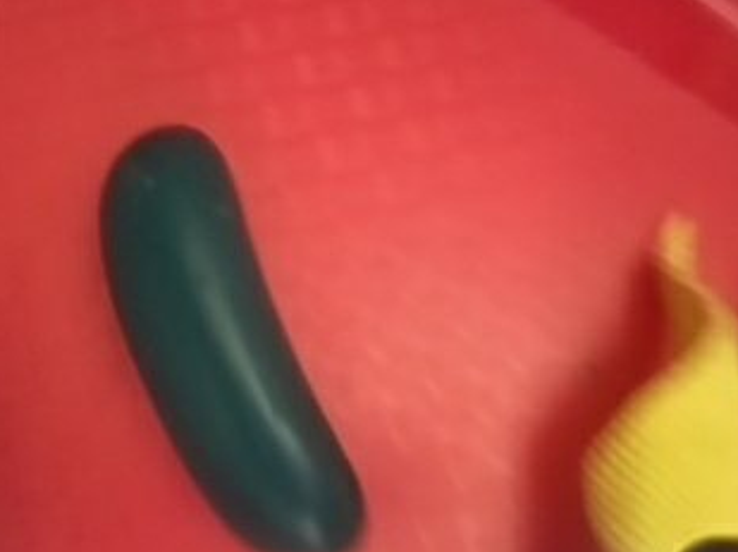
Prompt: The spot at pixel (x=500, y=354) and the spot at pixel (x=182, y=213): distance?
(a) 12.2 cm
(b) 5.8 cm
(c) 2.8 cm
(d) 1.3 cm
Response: b

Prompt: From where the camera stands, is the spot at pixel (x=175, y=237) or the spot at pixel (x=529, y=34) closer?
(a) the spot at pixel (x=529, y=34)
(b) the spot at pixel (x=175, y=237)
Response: b

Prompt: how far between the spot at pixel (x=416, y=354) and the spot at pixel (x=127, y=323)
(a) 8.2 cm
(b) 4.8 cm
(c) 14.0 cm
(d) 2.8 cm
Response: b

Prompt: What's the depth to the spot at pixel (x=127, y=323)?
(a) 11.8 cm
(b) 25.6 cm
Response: a

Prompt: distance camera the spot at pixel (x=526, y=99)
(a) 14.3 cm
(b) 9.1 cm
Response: a

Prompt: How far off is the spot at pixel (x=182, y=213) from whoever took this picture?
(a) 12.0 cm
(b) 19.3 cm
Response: a

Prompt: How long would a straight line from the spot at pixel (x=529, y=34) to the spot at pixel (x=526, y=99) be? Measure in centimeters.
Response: 1.2 cm

